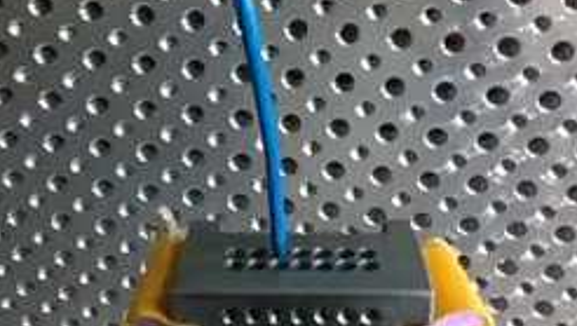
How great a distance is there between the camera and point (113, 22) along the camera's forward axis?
27.7 cm

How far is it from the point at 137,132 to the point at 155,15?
0.052 m

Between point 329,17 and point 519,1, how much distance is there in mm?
71

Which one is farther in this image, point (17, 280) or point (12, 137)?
point (17, 280)

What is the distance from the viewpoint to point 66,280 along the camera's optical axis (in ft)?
1.108

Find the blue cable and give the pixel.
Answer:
(254, 57)

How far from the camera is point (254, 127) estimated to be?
0.292 meters

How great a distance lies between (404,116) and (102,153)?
0.131m

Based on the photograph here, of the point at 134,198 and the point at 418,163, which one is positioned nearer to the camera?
the point at 418,163

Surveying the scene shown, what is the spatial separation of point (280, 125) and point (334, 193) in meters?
0.039

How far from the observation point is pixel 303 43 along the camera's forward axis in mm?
274

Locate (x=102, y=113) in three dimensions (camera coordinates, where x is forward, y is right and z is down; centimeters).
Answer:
(29.6, -7.8, -2.1)

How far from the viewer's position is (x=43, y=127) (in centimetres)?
30.1

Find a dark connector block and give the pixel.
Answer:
(301, 277)

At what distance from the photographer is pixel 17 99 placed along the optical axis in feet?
0.972

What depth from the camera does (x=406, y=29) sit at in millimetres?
269

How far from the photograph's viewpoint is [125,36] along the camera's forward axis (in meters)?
0.284

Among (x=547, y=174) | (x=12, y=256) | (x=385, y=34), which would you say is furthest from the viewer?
(x=12, y=256)

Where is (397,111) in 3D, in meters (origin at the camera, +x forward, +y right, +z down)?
(0.284, 0.044, -0.021)
